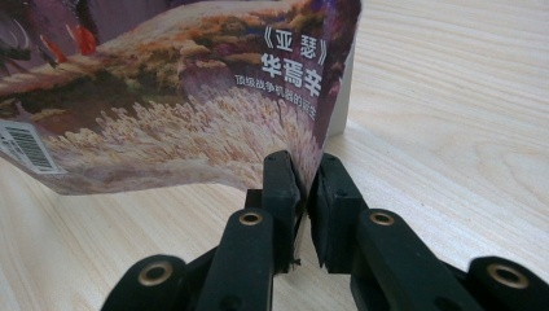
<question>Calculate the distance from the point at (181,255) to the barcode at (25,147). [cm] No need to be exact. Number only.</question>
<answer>9</answer>
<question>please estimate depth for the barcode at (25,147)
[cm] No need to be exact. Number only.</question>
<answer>13</answer>
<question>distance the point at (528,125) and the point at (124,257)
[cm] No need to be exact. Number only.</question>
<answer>23</answer>
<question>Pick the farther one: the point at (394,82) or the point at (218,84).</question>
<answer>point at (394,82)</answer>
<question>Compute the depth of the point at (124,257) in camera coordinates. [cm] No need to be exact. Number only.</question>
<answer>15</answer>
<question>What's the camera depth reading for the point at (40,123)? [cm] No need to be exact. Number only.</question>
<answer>11</answer>
